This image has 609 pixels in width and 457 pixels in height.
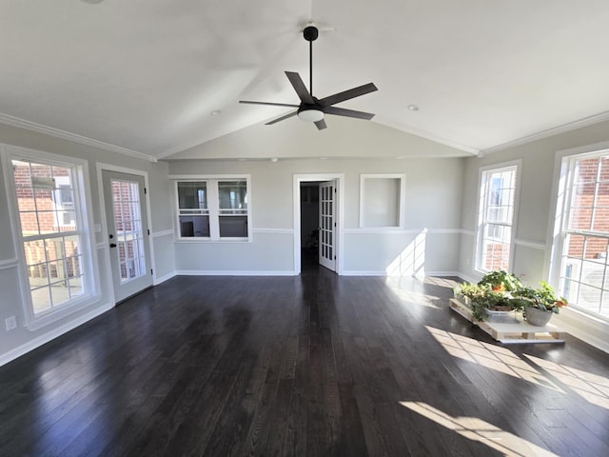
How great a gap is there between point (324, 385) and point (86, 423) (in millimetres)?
1733

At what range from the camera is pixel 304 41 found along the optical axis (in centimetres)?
263

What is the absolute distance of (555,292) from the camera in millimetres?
3225

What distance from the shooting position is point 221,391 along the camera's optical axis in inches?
82.7

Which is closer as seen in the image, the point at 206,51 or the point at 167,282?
the point at 206,51

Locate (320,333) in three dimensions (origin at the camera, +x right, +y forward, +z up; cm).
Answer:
(18, 301, -123)

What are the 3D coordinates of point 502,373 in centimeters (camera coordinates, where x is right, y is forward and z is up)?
(177, 230, -129)

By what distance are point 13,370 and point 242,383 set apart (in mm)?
2153

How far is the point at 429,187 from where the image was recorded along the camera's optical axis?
5.14 m

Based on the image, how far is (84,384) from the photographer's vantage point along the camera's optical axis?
7.23 ft

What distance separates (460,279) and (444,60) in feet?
13.2

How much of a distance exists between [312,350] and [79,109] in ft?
11.6

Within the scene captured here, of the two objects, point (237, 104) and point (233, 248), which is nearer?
point (237, 104)

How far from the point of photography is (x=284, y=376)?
2271mm

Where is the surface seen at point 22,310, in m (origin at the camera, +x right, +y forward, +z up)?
(-2.91, 2.66, -0.85)

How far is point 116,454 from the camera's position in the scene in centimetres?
157

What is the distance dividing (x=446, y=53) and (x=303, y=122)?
254cm

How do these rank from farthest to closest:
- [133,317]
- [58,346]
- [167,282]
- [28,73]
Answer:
[167,282] > [133,317] > [58,346] > [28,73]

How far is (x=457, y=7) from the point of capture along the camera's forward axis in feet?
6.31

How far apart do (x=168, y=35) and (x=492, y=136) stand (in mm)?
4356

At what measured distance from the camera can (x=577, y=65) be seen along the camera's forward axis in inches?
86.7

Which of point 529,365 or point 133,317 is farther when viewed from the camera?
point 133,317

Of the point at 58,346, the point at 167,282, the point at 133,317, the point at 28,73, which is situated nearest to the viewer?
the point at 28,73
